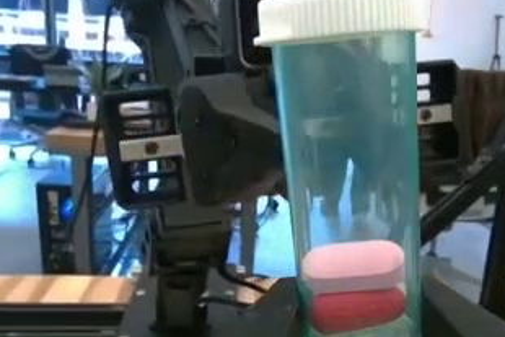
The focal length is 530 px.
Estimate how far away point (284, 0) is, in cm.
8.8
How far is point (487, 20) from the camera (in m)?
4.177
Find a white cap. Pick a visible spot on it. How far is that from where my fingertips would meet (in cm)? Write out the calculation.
Where the fingertips would meet: pixel (354, 304), depth ≈ 11.0 cm
White cap: pixel (316, 13), depth ≈ 8.5 cm
Ahead = object depth − fingertip depth = 8.5 − 11.0 = -2.5 cm
Right of the fingertips ≈ -0.8 cm
Down from the fingertips ≈ -5.1 cm
Distance = √(ahead² + right² + down²) = √((-2.5)² + (-0.8)² + (-5.1)²) = 5.7 cm
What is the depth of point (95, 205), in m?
1.925
